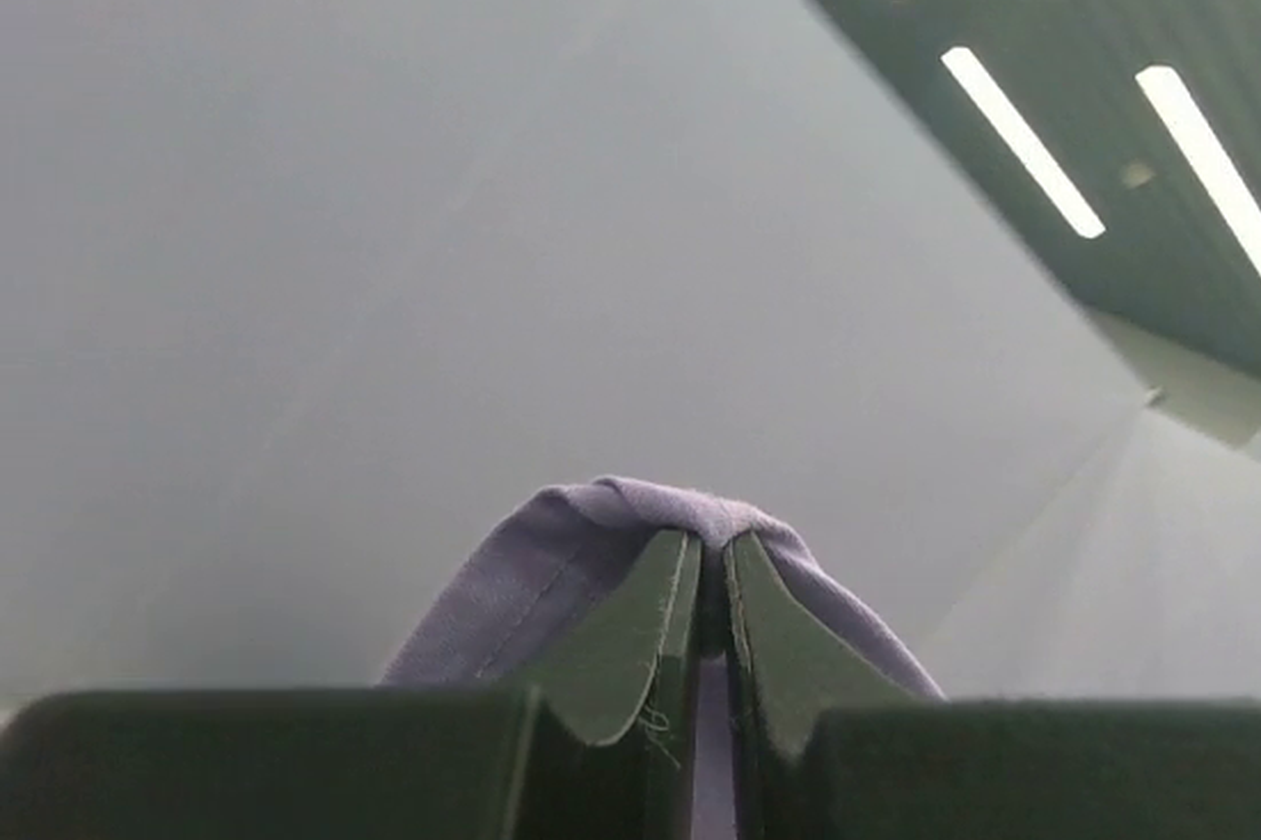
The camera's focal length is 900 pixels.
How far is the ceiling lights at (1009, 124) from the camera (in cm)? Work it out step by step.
Actual size ≈ 102.5 cm
Opposite edges: (952, 51), (1096, 235)
Size in pixels = √((1096 - 952)² + (235 - 51)²) = 234 px
Distance = focal length · actual size / size in pixels = 900 · 102.5 / 234 = 394.2 cm
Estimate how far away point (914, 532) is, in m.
1.12
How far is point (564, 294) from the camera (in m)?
0.86
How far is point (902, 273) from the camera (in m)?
0.98
